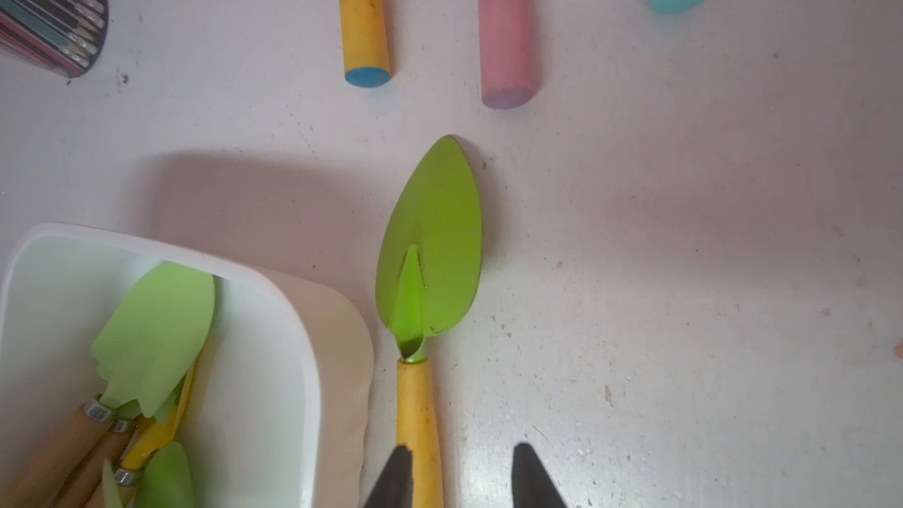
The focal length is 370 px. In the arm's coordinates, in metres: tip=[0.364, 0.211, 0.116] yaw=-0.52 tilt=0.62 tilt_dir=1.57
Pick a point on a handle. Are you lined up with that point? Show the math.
Handle: pixel (16, 502)
Going straight down, the gripper lands at: (529, 372)
Gap right in the picture ≈ -0.307 m
Gap up in the picture ≈ -0.088 m
Picture right, in the arm's axes = (cos(yaw), sin(yaw)) = (cos(-0.52), sin(-0.52)) = (0.868, -0.497)
Picture up, in the arm's axes = (-sin(yaw), cos(yaw)) = (0.497, 0.868)
Move = gap right × picture right + gap up × picture up = -0.307 × (0.868, -0.497) + (-0.088) × (0.497, 0.868) = (-0.310, 0.076) m
Goal = tip + move = (0.364, 0.211) + (-0.310, 0.076) = (0.054, 0.287) m
Distance to move = √((-0.310)² + 0.076²) = 0.319 m
Lined up (within 0.02 m)? 0.319 ≥ 0.02, so no
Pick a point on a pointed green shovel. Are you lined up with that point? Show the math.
Pointed green shovel: pixel (431, 245)
Going straight down, the gripper lands at: (529, 372)
Gap right in the picture ≈ -0.045 m
Gap up in the picture ≈ 0.060 m
Picture right, in the arm's axes = (cos(yaw), sin(yaw)) = (cos(-0.52), sin(-0.52)) = (0.868, -0.497)
Picture up, in the arm's axes = (-sin(yaw), cos(yaw)) = (0.497, 0.868)
Move = gap right × picture right + gap up × picture up = -0.045 × (0.868, -0.497) + 0.060 × (0.497, 0.868) = (-0.009, 0.074) m
Goal = tip + move = (0.364, 0.211) + (-0.009, 0.074) = (0.355, 0.285) m
Distance to move = √((-0.009)² + 0.074²) = 0.075 m
Lined up (within 0.02 m)? 0.075 ≥ 0.02, so no
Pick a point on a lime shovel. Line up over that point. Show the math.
Lime shovel: pixel (150, 340)
Going straight down, the gripper lands at: (529, 372)
Gap right in the picture ≈ -0.251 m
Gap up in the picture ≈ 0.004 m
Picture right, in the arm's axes = (cos(yaw), sin(yaw)) = (cos(-0.52), sin(-0.52)) = (0.868, -0.497)
Picture up, in the arm's axes = (-sin(yaw), cos(yaw)) = (0.497, 0.868)
Move = gap right × picture right + gap up × picture up = -0.251 × (0.868, -0.497) + 0.004 × (0.497, 0.868) = (-0.216, 0.128) m
Goal = tip + move = (0.364, 0.211) + (-0.216, 0.128) = (0.148, 0.339) m
Distance to move = √((-0.216)² + 0.128²) = 0.251 m
Lined up before moving (within 0.02 m)? 0.251 ≥ 0.02, so no
